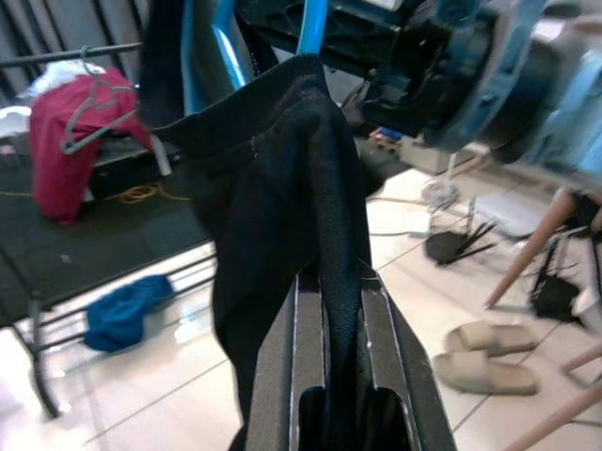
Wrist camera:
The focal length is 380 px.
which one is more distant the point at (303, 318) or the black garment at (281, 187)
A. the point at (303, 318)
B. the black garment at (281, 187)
B.
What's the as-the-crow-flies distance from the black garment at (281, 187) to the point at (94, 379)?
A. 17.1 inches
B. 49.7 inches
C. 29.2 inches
B.
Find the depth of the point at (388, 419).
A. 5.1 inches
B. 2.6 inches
B.
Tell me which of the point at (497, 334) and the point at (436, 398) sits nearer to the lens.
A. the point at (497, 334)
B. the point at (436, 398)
B.
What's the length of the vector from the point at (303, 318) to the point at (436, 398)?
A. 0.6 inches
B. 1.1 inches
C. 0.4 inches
B.
